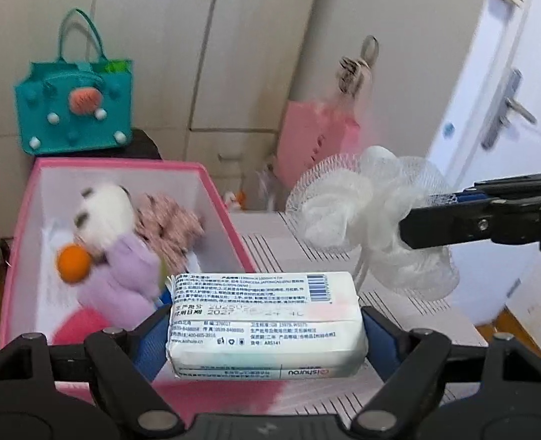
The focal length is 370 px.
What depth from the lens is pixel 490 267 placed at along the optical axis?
1.214m

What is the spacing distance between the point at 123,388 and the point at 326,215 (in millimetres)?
123

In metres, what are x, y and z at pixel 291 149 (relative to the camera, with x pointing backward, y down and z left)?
(-1.146, -0.219, -0.064)

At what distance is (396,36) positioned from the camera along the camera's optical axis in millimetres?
849

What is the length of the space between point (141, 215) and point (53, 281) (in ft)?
0.430

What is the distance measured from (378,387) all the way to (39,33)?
109.2cm

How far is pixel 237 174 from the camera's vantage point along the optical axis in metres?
1.415

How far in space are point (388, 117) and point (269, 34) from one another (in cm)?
51.4

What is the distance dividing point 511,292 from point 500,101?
109.7 centimetres

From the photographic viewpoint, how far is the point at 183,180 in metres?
0.451

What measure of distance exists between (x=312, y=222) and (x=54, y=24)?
1007 millimetres

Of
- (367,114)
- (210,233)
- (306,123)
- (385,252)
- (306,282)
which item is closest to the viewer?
(306,282)

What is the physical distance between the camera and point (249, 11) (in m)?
1.040

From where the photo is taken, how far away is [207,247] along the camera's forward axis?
0.427 m

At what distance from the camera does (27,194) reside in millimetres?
308

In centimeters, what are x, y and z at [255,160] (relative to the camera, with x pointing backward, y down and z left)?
(-141.5, -22.9, 5.7)

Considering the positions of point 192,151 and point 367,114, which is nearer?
point 367,114

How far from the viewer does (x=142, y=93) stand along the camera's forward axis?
1044 millimetres

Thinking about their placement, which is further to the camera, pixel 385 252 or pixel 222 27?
pixel 222 27

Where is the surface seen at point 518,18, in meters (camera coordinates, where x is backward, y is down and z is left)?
(-0.625, -0.466, -0.576)

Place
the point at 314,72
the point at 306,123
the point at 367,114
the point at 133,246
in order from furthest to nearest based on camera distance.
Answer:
the point at 314,72
the point at 306,123
the point at 367,114
the point at 133,246

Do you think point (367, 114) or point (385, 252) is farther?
point (367, 114)

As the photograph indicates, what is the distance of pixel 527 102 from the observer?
0.791 metres
